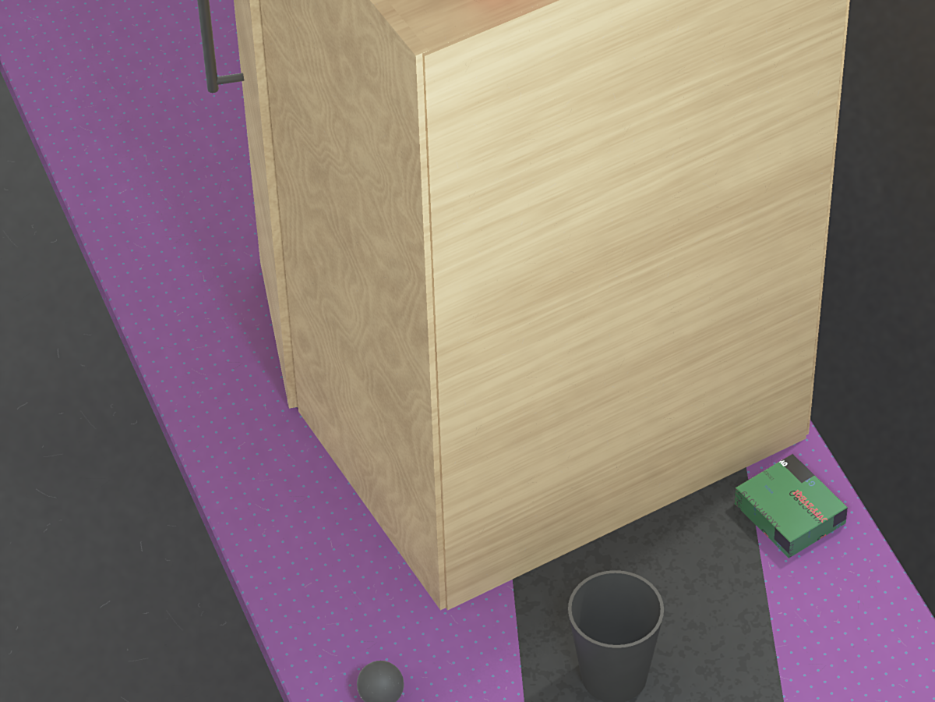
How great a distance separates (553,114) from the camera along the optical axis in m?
2.59

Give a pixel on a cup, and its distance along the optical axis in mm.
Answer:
(615, 632), 2950 mm

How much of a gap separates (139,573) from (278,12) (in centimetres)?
138.6

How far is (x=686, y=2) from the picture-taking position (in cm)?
258.5

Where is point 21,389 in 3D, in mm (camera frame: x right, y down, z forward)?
(-576, 50, 4163)

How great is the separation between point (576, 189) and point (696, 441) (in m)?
0.43

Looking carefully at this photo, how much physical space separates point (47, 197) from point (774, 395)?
1613mm

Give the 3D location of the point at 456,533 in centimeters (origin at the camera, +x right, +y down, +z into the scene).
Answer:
(-1.0, 16.6, 292.5)

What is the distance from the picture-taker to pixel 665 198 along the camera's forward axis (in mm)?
2748

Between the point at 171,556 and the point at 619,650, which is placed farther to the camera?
the point at 171,556

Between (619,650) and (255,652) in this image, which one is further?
(255,652)

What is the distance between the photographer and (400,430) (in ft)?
9.48

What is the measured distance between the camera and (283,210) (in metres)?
2.94

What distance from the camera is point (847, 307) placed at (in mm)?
3761

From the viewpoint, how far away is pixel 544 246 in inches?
106.47

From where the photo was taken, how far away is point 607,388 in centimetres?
289.5

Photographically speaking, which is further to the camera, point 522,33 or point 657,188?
point 657,188

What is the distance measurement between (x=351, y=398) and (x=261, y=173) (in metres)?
0.23
